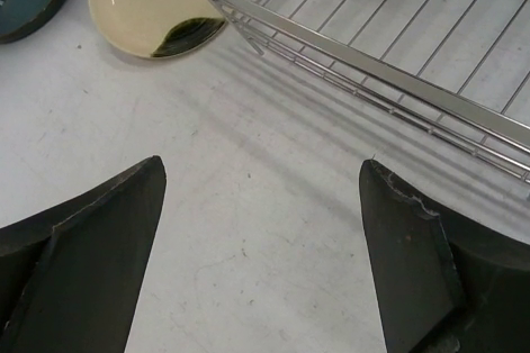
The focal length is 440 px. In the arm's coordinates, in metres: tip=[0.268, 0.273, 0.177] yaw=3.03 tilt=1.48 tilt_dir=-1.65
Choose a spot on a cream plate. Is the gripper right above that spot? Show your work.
Cream plate: pixel (150, 12)
Spot straight below the gripper: (344, 281)
Gap right in the image ≈ -0.174 m
Gap up in the image ≈ 0.266 m
Image right, in the arm's axes = (cos(yaw), sin(yaw)) = (cos(3.03), sin(3.03)) = (-0.994, 0.111)
Image up, in the arm's axes = (-sin(yaw), cos(yaw)) = (-0.111, -0.994)
Move = gap right × image right + gap up × image up = -0.174 × (-0.994, 0.111) + 0.266 × (-0.111, -0.994) = (0.143, -0.284) m
Target = tip + move = (0.268, 0.273) + (0.143, -0.284) = (0.411, -0.011) m
Distance to move = √(0.143² + (-0.284)²) = 0.318 m
Lined up (within 0.02 m)? 0.318 ≥ 0.02, so no
